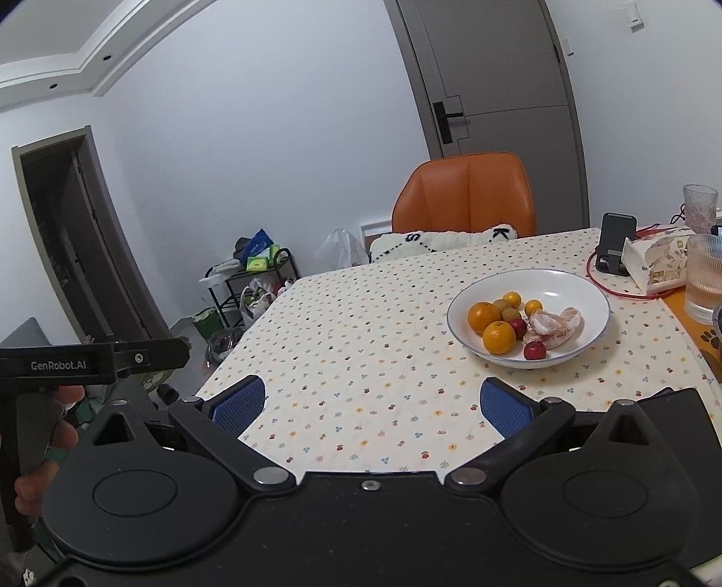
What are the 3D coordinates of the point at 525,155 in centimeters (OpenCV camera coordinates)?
(84.8, -78.7, 160.0)

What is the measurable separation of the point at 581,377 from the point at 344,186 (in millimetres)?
1822

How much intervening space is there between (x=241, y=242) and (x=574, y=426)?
2.319 meters

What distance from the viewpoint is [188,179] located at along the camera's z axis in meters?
2.067

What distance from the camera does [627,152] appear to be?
1006 mm

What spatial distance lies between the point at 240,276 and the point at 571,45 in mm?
2412

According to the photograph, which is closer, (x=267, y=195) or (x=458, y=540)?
(x=458, y=540)

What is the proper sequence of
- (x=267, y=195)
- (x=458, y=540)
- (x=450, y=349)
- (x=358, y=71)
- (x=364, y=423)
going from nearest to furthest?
(x=458, y=540) → (x=364, y=423) → (x=450, y=349) → (x=358, y=71) → (x=267, y=195)

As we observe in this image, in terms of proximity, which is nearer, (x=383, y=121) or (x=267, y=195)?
(x=383, y=121)

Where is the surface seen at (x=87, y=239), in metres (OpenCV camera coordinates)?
(-2.560, -0.535, 2.194)

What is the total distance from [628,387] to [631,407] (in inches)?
10.86

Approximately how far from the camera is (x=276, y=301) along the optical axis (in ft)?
2.348

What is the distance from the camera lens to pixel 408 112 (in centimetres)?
164.0

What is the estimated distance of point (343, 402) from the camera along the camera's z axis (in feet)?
1.255

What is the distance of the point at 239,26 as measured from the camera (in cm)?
148.5

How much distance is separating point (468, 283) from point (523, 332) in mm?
195

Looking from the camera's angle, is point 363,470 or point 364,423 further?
point 364,423

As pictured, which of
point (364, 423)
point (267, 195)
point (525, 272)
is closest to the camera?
point (364, 423)

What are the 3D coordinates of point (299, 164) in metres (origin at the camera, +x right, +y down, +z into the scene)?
(-0.436, -0.810, 1.898)

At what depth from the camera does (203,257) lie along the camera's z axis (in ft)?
7.751

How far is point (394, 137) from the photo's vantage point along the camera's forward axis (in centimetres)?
172.2

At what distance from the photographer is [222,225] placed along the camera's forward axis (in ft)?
7.217

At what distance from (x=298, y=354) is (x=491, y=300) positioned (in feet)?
0.965
